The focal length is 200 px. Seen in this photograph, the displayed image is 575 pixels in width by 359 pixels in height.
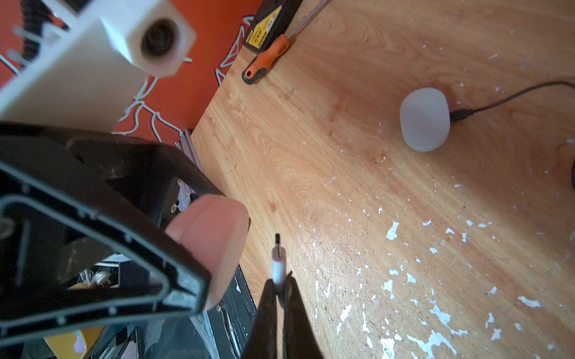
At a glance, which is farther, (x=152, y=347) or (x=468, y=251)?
(x=152, y=347)

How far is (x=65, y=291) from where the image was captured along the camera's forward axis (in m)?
0.075

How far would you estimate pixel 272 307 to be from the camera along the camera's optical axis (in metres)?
0.076

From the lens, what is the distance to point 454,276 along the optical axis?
0.607 feet

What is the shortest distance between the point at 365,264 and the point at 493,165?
15.1cm

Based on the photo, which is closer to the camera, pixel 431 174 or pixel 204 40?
pixel 431 174

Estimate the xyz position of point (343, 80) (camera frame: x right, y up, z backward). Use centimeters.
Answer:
(9.1, 13.0, -29.5)

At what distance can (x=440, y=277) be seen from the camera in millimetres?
191

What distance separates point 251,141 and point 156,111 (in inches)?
12.26

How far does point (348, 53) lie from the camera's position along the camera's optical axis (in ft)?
0.978

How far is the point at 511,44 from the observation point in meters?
0.190

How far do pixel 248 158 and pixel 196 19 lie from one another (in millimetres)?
323

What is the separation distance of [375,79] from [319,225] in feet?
0.643

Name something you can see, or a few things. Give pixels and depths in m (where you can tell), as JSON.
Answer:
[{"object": "case", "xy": [211, 236]}, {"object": "plug", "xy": [278, 261], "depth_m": 0.093}]

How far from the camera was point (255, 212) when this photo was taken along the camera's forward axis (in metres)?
0.356

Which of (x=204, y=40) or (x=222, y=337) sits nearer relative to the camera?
(x=222, y=337)

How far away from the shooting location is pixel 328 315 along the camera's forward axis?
0.813 feet

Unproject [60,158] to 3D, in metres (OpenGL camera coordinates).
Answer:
(-0.073, 0.005, -0.067)
